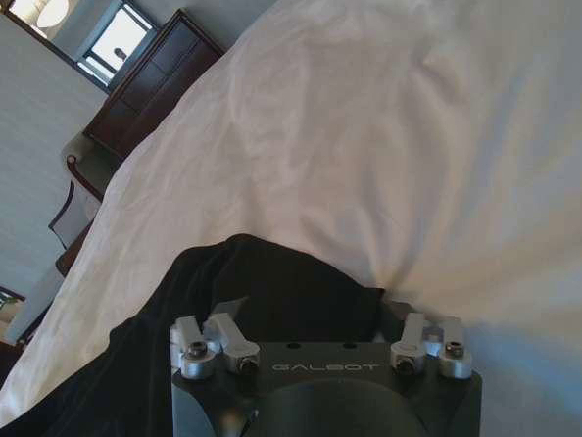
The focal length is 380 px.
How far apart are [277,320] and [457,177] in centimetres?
13.0

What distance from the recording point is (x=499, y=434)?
125mm

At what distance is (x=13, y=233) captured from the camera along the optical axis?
11.657 ft

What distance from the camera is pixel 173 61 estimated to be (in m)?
2.680

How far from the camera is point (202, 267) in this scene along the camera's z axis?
342 millimetres

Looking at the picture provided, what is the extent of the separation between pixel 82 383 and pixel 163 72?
2705mm

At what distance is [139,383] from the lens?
0.303 m

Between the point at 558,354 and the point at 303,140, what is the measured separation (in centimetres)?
27.9

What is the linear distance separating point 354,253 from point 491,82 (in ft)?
0.405

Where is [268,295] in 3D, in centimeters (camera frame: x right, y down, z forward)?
(-1.4, 5.1, 25.3)

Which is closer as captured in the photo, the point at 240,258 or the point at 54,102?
the point at 240,258

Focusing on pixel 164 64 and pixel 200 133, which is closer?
pixel 200 133

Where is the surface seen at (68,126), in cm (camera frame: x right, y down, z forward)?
(-185.7, -76.4, 319.6)

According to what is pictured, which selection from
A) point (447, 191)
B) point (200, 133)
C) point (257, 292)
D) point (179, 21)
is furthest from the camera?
point (179, 21)

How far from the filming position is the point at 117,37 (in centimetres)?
293.5

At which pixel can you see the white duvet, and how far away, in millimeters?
(424, 131), 234 millimeters

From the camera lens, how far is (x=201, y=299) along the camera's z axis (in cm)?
30.9

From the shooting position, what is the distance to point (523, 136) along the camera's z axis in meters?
0.178
